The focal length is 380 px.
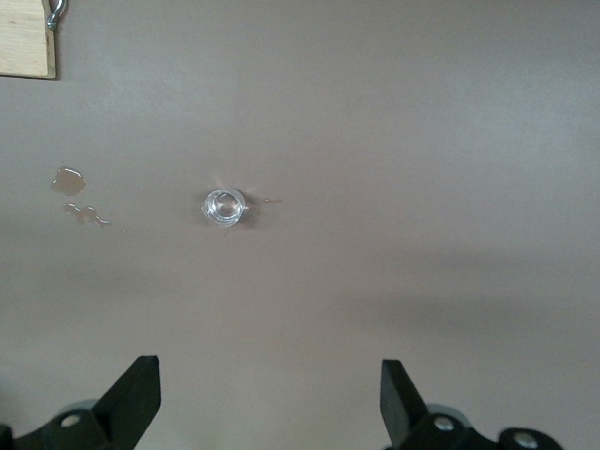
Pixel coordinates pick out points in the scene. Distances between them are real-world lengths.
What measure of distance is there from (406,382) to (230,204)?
44.3cm

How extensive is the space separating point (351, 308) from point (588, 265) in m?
0.351

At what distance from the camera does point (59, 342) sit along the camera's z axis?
59.1 centimetres

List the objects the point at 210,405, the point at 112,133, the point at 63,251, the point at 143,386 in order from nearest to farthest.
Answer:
the point at 143,386, the point at 112,133, the point at 63,251, the point at 210,405

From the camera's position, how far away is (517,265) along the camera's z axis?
55.1 cm

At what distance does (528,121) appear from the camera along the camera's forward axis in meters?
0.512

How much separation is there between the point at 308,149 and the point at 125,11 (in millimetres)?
300

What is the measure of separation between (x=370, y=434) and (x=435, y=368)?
156mm

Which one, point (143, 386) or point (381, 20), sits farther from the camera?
point (381, 20)

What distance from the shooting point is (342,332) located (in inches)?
22.72

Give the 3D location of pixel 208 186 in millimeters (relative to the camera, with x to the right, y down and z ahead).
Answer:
(-129, -55, 538)

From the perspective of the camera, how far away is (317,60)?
19.77 inches

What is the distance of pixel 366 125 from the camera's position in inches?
20.36

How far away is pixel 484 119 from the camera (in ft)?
1.681

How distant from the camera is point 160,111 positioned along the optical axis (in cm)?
51.9

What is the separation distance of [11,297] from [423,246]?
632mm

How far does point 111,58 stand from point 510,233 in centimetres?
60.6

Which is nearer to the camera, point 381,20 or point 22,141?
point 381,20

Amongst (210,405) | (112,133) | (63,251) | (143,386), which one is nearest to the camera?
(143,386)

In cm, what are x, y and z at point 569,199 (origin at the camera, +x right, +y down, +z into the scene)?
(37.9, -3.7, 53.0)

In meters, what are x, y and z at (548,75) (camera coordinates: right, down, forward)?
(0.329, -0.198, 0.500)

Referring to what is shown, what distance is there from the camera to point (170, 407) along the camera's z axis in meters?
0.610
